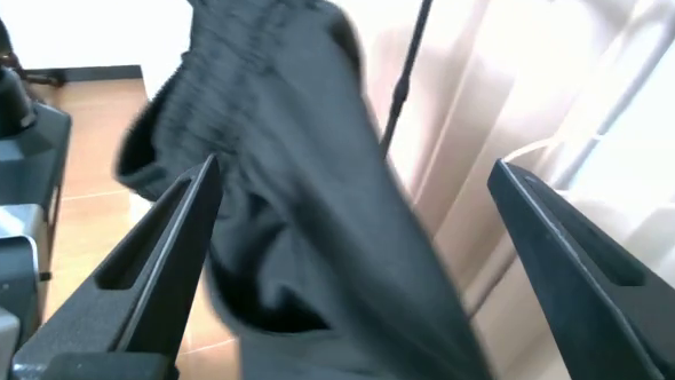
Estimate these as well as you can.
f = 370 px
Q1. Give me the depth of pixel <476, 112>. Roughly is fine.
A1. Estimated at 93 centimetres.

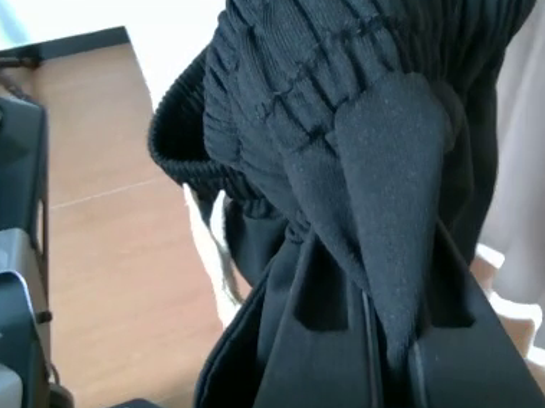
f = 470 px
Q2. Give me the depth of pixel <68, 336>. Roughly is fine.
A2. Estimated at 131 centimetres.

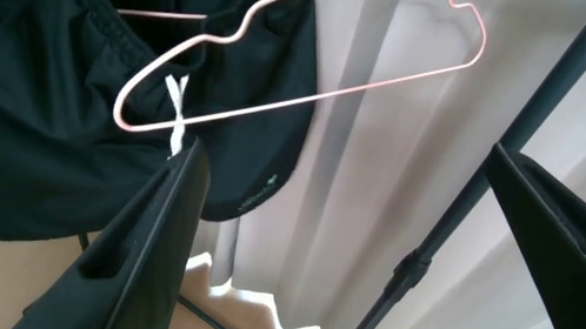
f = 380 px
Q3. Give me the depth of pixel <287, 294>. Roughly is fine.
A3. Estimated at 107 centimetres.

